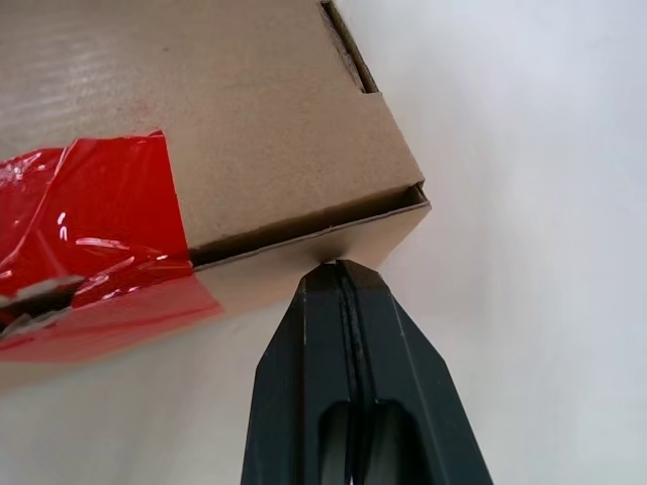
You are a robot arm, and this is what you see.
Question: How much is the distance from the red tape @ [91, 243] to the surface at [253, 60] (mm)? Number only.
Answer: 59

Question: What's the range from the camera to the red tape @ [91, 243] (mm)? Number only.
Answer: 72

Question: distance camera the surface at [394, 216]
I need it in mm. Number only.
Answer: 90

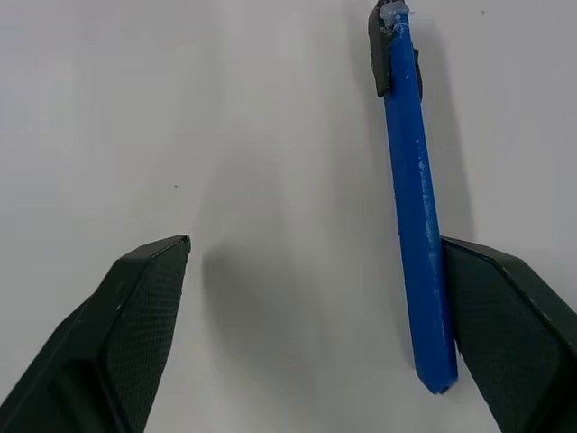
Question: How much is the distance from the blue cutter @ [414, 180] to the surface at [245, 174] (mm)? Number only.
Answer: 52

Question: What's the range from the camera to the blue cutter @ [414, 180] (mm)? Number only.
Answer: 96

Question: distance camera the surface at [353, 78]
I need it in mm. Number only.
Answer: 118

